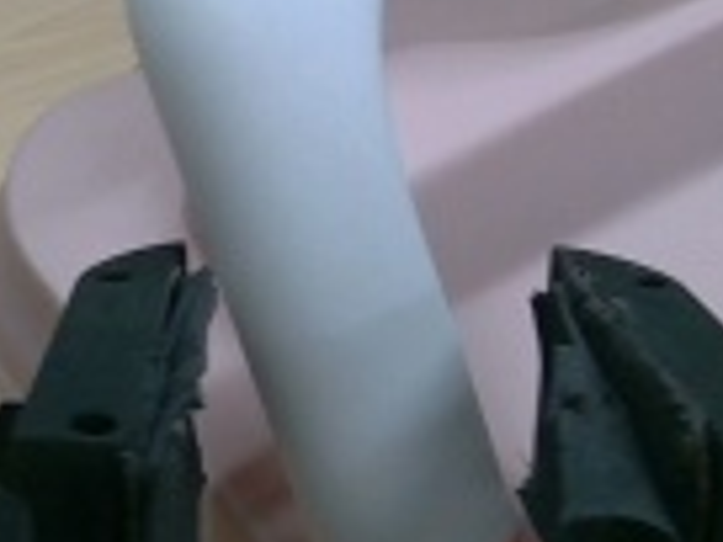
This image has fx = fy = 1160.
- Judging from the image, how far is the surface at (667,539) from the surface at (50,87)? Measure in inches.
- Looks like 12.8 in.
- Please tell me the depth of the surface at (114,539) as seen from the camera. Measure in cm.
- The surface at (114,539) sits about 7.3 cm away.
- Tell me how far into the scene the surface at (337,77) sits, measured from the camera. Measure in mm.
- Somewhere near 83 mm.
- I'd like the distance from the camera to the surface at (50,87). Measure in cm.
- Approximately 36.7 cm.
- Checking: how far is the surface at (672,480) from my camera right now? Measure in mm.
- Depth: 78 mm.
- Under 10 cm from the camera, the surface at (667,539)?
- yes
